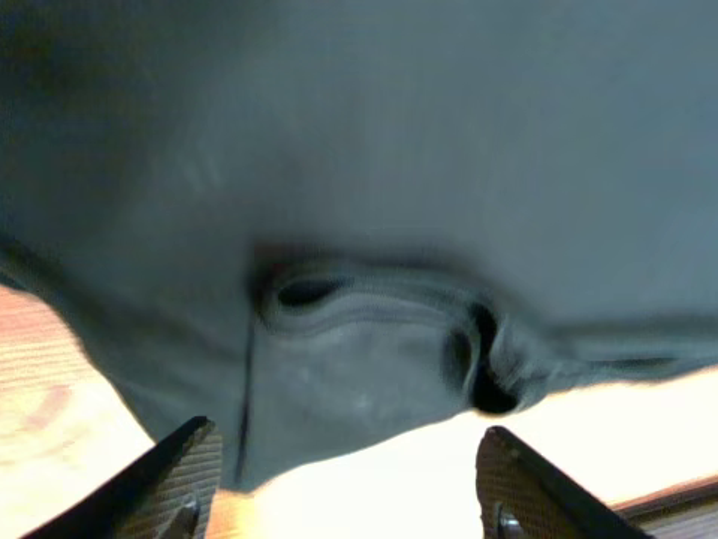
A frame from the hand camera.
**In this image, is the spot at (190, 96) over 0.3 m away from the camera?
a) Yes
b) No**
b

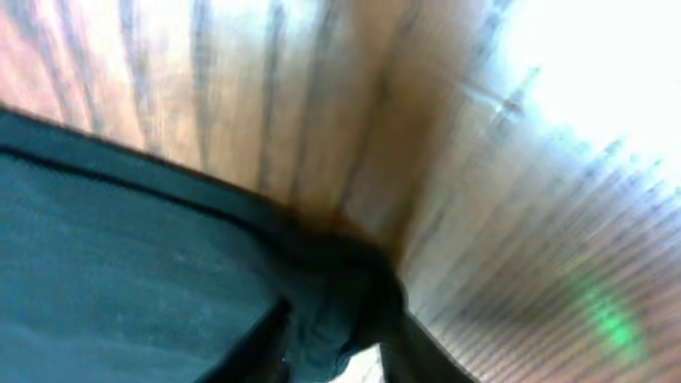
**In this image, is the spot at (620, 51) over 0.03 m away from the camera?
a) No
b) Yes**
b

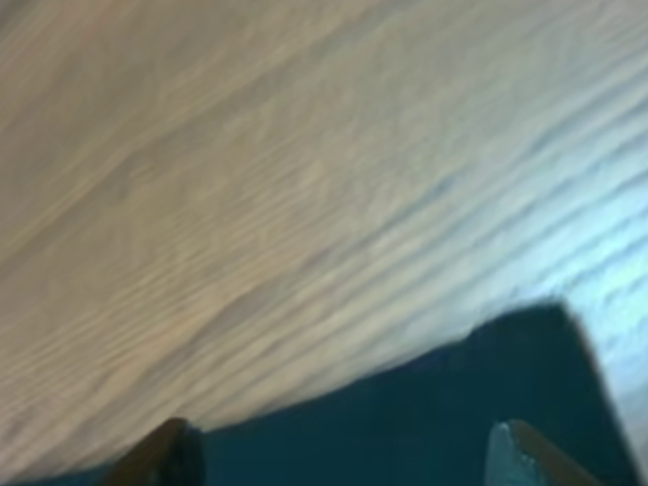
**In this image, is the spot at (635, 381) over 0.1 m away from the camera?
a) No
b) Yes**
b

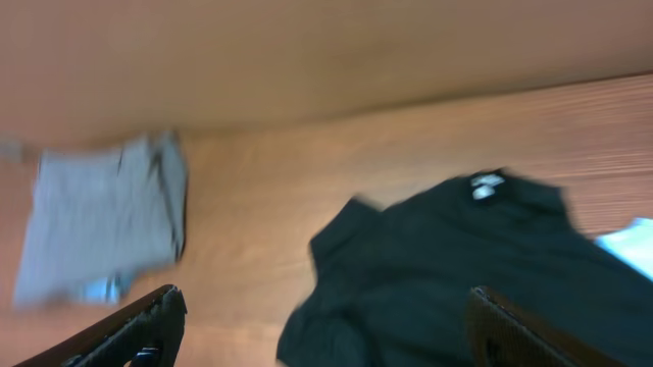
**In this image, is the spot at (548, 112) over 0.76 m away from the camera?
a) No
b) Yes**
a

